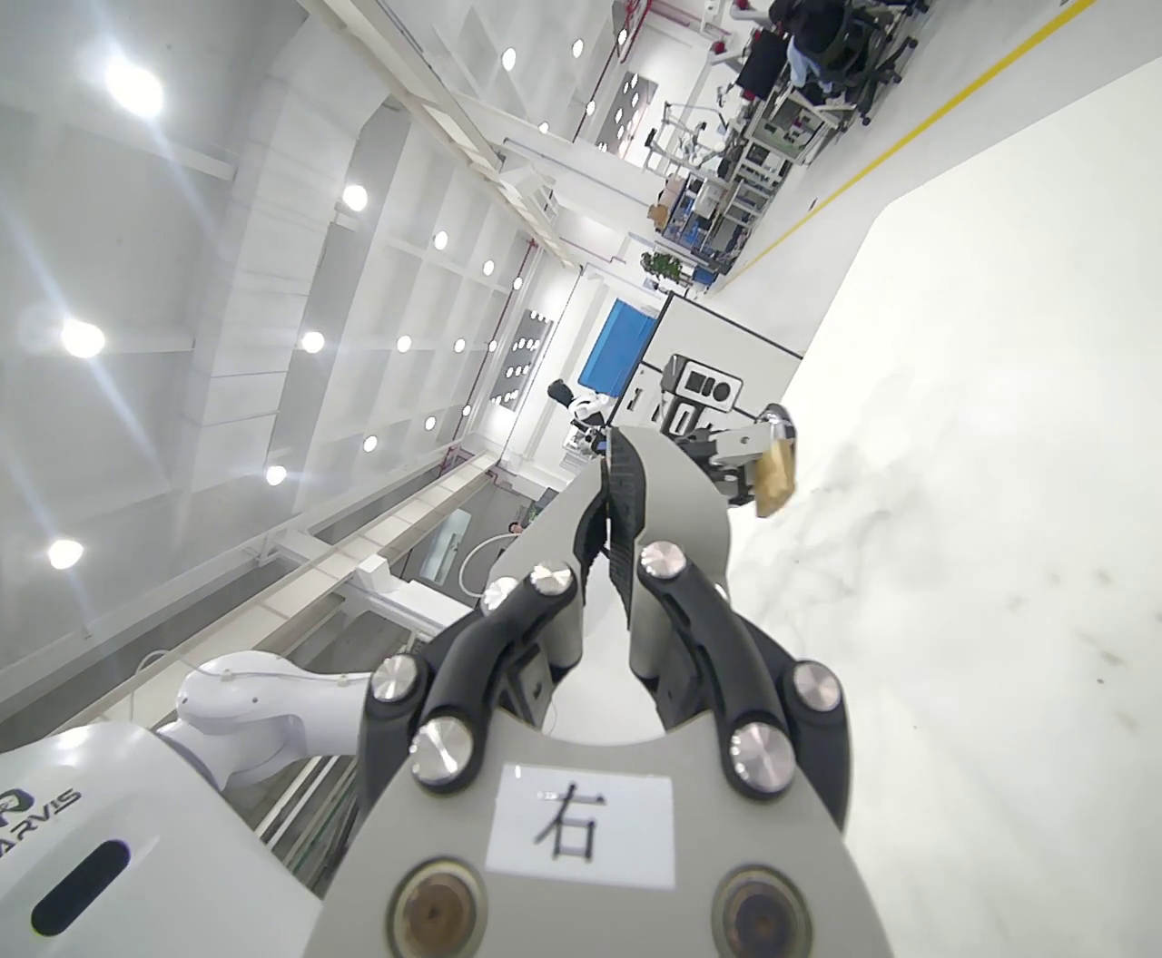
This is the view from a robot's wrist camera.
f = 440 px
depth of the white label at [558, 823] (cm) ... 5.7
